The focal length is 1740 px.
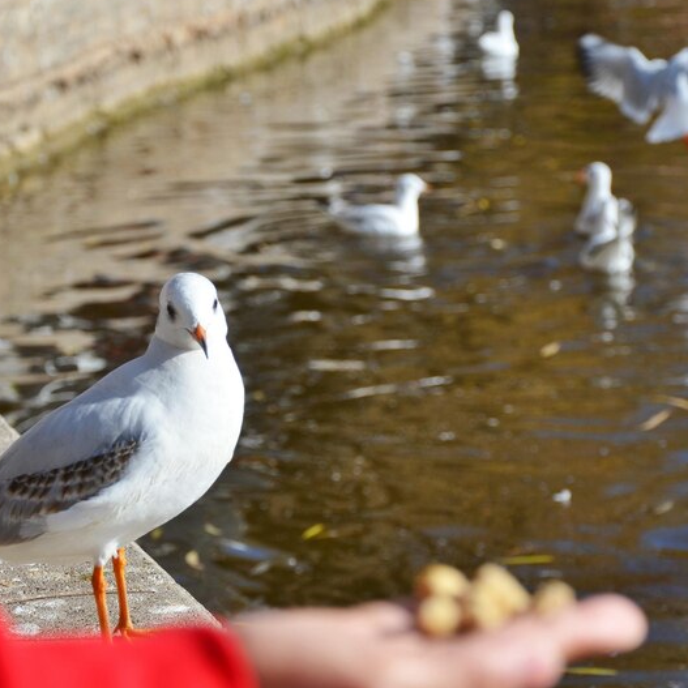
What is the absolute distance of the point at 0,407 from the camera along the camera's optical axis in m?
7.49

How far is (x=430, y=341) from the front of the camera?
821 cm

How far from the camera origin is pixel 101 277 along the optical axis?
30.9 ft

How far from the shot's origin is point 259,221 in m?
10.6

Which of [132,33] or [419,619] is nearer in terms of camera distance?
[419,619]

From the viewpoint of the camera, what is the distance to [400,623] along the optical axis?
43.1 inches

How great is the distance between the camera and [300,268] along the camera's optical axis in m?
9.57

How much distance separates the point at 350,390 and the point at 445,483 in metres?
1.22

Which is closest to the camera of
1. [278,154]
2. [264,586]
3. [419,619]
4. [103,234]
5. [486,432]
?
[419,619]

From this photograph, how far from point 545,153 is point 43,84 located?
3.89 m

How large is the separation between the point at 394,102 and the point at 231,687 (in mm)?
14034

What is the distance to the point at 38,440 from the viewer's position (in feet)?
11.4

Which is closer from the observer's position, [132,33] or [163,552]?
[163,552]

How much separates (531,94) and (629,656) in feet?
34.2

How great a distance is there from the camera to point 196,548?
19.6 feet

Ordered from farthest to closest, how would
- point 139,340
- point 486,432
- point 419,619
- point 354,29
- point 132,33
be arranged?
point 354,29 → point 132,33 → point 139,340 → point 486,432 → point 419,619

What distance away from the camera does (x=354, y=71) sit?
17071 millimetres

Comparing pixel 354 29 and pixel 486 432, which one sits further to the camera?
pixel 354 29

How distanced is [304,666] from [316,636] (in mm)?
21

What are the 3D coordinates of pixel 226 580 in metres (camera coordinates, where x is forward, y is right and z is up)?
(5.70, -0.39, -0.78)

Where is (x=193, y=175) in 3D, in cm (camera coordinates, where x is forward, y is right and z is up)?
(1201, -104, 116)

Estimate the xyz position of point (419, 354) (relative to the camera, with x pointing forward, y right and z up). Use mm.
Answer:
(8034, 350, -48)

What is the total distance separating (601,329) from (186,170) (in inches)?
184
